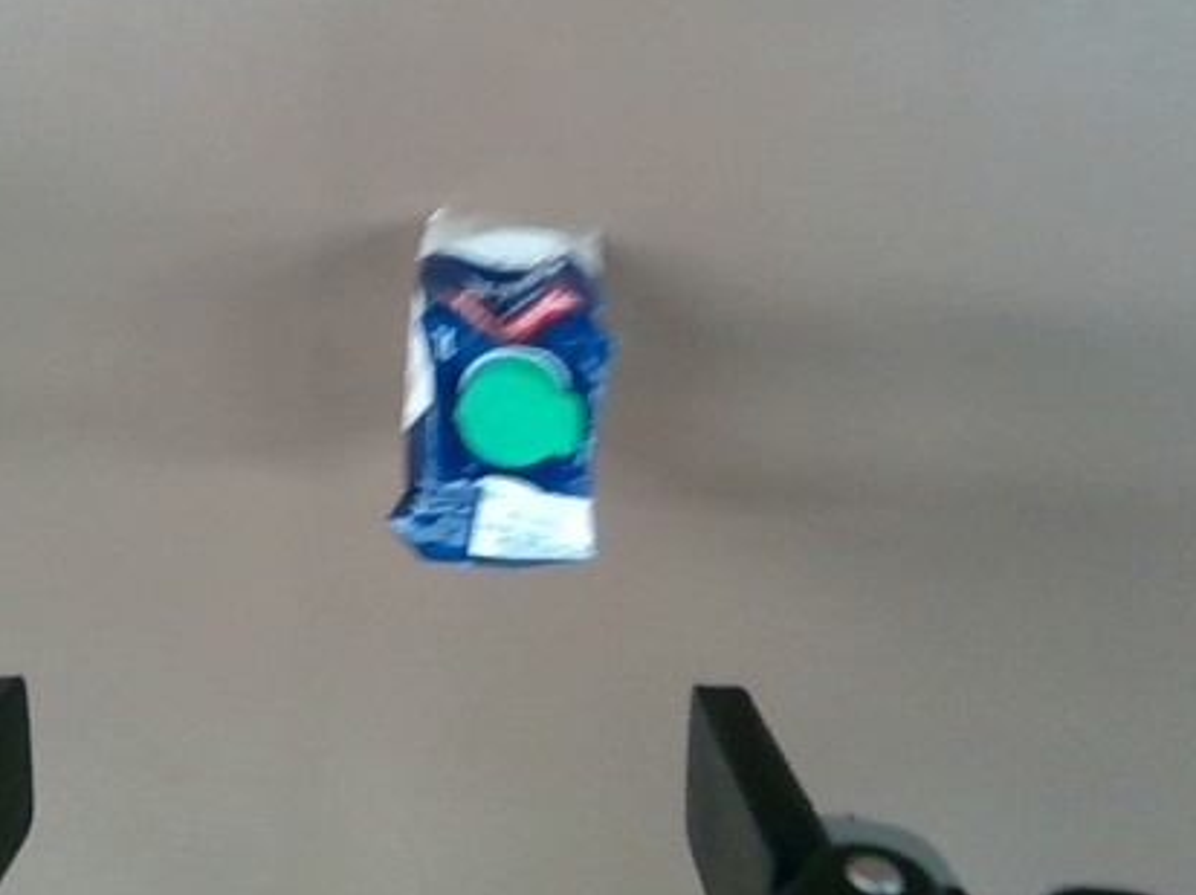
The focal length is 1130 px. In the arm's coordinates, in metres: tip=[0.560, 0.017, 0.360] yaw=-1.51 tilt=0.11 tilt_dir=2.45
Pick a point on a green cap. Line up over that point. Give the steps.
Green cap: pixel (516, 415)
Going straight down, the gripper lands at: (447, 394)
Error right in the image ≈ 0.021 m
Error up in the image ≈ -0.004 m
Image right, in the arm's axes = (cos(yaw), sin(yaw)) = (cos(-1.51), sin(-1.51)) = (0.061, -0.998)
Image up, in the arm's axes = (-sin(yaw), cos(yaw)) = (0.998, 0.061)
Move = error right × image right + error up × image up = 0.021 × (0.061, -0.998) + (-0.004) × (0.998, 0.061) = (-0.003, -0.021) m
Target = tip + move = (0.560, 0.017) + (-0.003, -0.021) = (0.557, -0.004) m
Distance to move = √((-0.003)² + (-0.021)²) = 0.021 m
Lined up before moving (within 0.02 m)? 0.021 ≥ 0.02, so no
